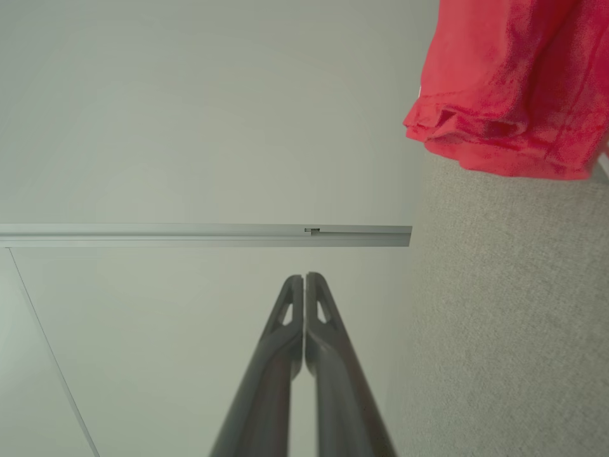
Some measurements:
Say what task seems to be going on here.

The gripper seems to be handling or folding a piece of cloth.

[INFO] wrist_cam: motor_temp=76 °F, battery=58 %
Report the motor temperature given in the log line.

The motor temperature is 76 °F.

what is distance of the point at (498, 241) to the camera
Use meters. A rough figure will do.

0.22 metres

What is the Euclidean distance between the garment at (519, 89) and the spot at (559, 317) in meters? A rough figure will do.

0.13 metres

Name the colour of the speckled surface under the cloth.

Grey

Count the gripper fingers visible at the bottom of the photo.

There are two gripper fingers.

